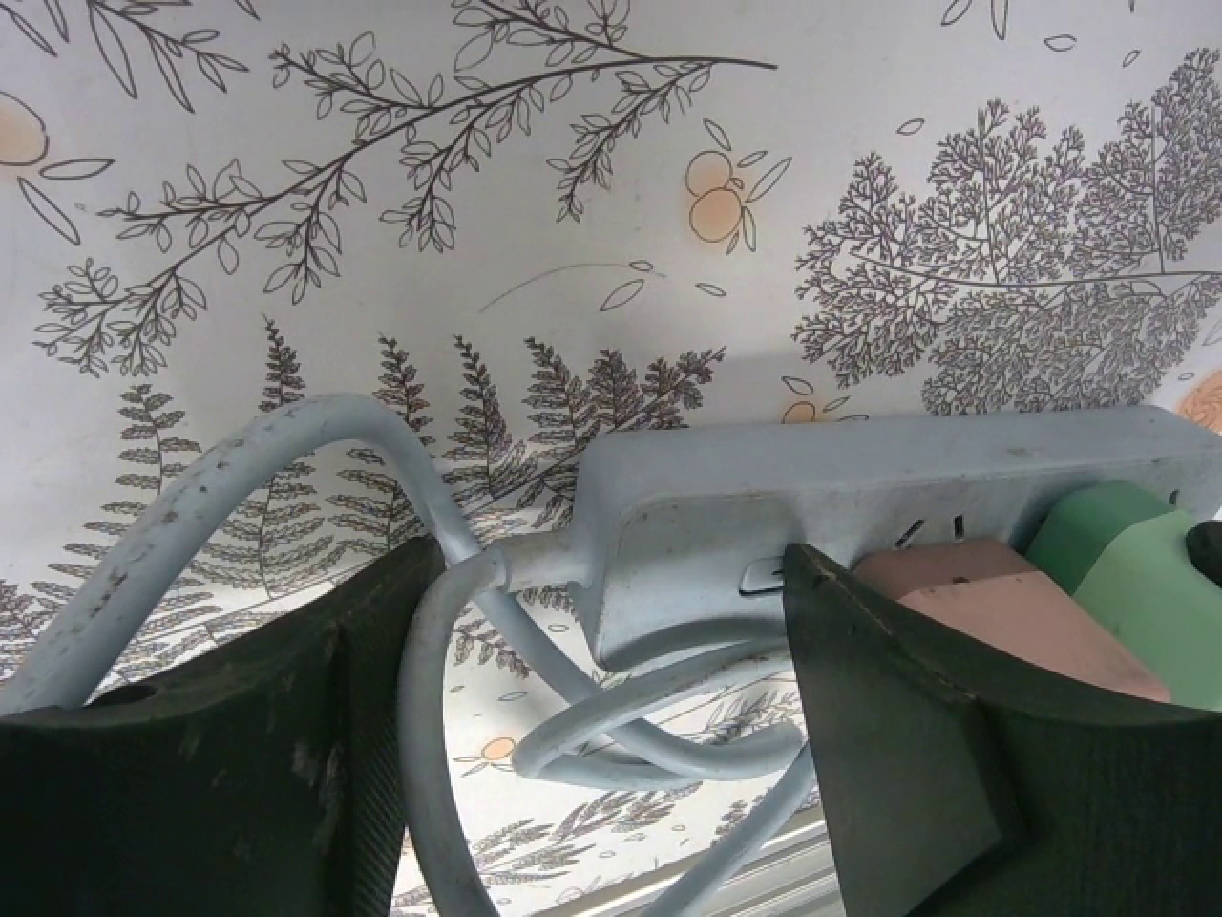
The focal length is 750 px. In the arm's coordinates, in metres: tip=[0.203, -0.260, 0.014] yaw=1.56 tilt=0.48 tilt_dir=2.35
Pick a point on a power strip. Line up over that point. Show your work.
Power strip: at (684, 514)
Where the gripper would land: (609, 554)
Offset right in the image ≈ 0.010 m
Offset up in the image ≈ 0.016 m
Image right, in the arm's axes = (cos(yaw), sin(yaw)) = (cos(1.56), sin(1.56)) = (0.011, 1.000)
Image up, in the arm's axes = (-sin(yaw), cos(yaw)) = (-1.000, 0.011)
Move = offset right · image right + offset up · image up = 0.010 · (0.011, 1.000) + 0.016 · (-1.000, 0.011) = (-0.016, 0.010) m
New position = tip + move = (0.203, -0.260) + (-0.016, 0.010) = (0.187, -0.250) m
Distance to move = √((-0.016)² + 0.010²) = 0.019 m
Lined up to begin with (within 0.02 m)? 0.019 < 0.02, so yes
